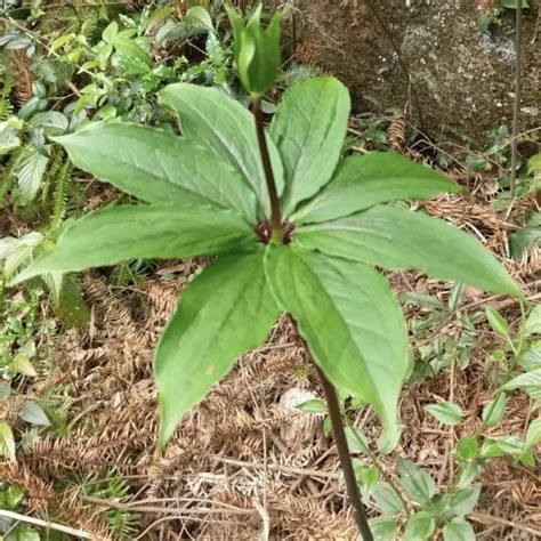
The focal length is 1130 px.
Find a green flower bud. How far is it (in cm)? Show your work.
Pixel: (256, 50)
Opposite edges: (257, 7), (261, 94)
Apparent size = sqrt((261 - 257)**2 + (94 - 7)**2) = 87 px
True size ~ 4.1 cm
Distance from the camera = focal length * true size / apparent size = 1130 * 4.1 / 87 = 53.3 cm
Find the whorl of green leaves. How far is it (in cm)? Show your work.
Pixel: (257, 268)
Opposite edges: (58, 142), (517, 296)
Apparent size = sqrt((517 - 58)**2 + (296 - 142)**2) = 484 px
True size ~ 24.7 cm
Distance from the camera = focal length * true size / apparent size = 1130 * 24.7 / 484 = 57.7 cm
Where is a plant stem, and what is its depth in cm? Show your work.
Pixel: (267, 170)
Opposite edges: (255, 98), (280, 239)
Apparent size = sqrt((280 - 255)**2 + (239 - 98)**2) = 143 px
True size ~ 7.4 cm
Distance from the camera = focal length * true size / apparent size = 1130 * 7.4 / 143 = 58.5 cm
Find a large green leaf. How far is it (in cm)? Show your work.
Pixel: (143, 237)
Opposite edges: (15, 279), (245, 224)
Apparent size = sqrt((245 - 15)**2 + (279 - 224)**2) = 236 px
True size ~ 12.0 cm
Distance from the camera = focal length * true size / apparent size = 1130 * 12.0 / 236 = 57.5 cm
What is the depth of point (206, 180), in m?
0.609
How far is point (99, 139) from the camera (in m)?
0.615
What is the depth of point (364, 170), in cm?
61.4
